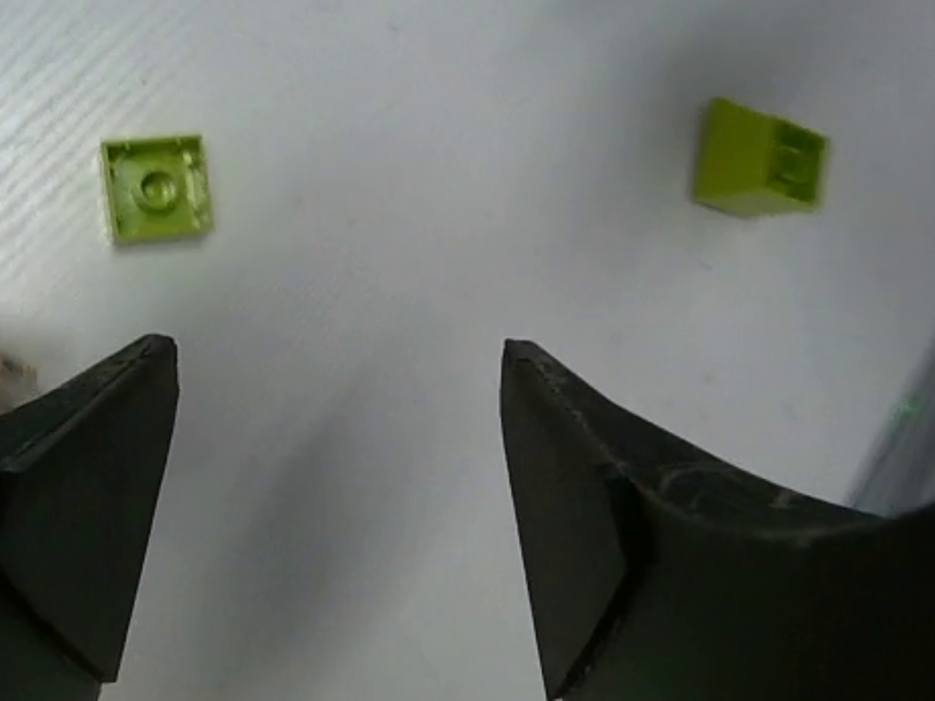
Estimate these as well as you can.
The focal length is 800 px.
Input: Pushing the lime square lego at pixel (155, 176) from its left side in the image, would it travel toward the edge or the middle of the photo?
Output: the middle
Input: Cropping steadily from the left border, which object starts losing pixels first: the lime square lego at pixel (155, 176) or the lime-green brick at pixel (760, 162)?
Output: the lime square lego
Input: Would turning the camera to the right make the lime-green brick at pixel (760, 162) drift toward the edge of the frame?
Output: no
